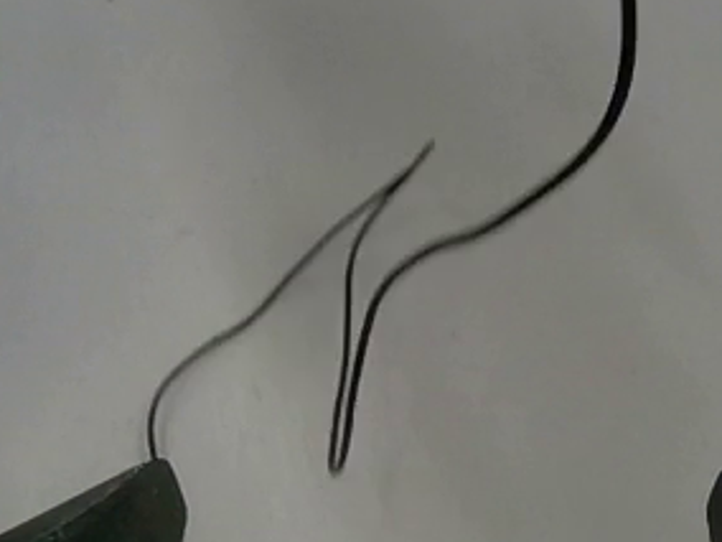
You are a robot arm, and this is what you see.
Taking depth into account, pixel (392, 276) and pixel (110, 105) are 19.6 cm apart.
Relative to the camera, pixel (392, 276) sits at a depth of 48.2 cm.
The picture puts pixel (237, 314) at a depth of 47.1 cm.
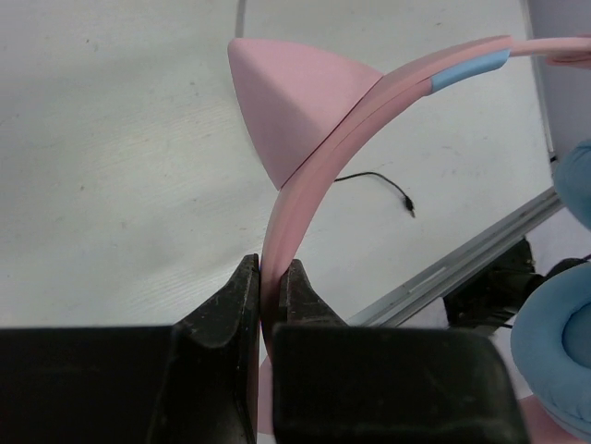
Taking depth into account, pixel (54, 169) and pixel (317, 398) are 33.1 cm apart.
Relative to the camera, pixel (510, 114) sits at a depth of 55.6 cm.
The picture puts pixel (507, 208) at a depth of 56.9 cm.
